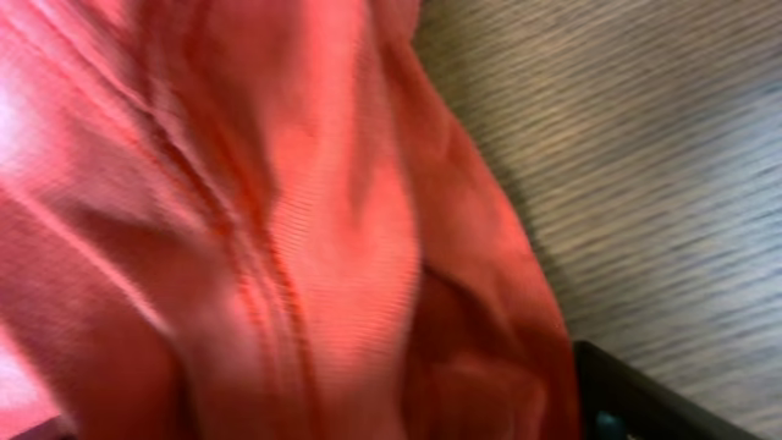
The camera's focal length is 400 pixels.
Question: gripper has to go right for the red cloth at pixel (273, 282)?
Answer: No.

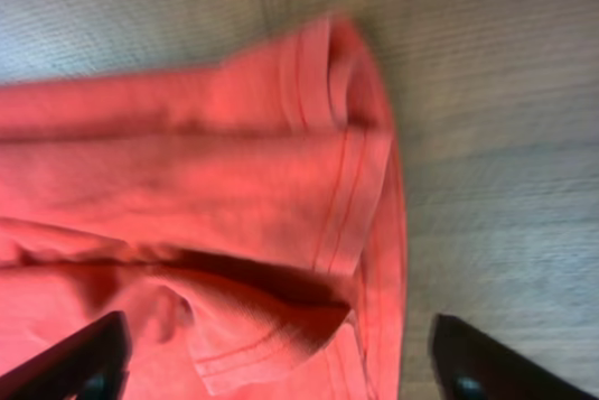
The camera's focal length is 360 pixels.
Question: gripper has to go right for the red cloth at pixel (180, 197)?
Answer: No.

